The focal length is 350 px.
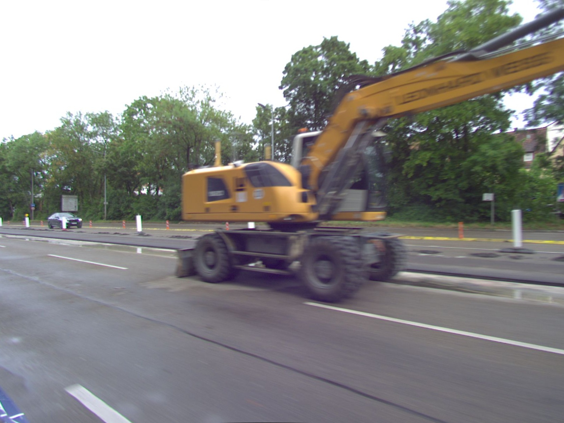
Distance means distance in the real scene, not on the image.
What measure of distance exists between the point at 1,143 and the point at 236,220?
81424mm

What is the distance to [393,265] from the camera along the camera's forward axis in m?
7.03

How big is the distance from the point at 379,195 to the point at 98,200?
58285 millimetres

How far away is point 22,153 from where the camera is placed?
58.4 m

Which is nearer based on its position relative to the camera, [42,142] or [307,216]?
[307,216]

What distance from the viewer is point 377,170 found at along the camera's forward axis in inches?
292

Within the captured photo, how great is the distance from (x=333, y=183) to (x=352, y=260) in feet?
5.50

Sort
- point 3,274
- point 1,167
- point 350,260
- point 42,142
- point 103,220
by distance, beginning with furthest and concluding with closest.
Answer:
point 1,167 → point 42,142 → point 103,220 → point 3,274 → point 350,260

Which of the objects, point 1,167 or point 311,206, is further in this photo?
point 1,167

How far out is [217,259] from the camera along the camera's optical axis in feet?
23.2

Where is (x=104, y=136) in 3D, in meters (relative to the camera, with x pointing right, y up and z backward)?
(-27.93, 11.51, -54.40)

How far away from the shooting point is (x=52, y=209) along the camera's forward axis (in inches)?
2616

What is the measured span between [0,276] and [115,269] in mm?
2710

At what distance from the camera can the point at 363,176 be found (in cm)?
776

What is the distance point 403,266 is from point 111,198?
51.5m

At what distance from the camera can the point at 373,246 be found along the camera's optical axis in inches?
254

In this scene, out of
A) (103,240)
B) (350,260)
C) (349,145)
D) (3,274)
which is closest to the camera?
(350,260)

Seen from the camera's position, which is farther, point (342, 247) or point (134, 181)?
point (134, 181)

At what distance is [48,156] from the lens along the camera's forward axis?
5395cm

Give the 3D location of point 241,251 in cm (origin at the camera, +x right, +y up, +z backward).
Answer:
(-80, -78, -698)

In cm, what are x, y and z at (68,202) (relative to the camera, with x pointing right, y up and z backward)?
(-3627, 145, -5840)

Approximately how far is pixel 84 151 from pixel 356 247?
5501 centimetres

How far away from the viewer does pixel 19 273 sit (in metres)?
8.91
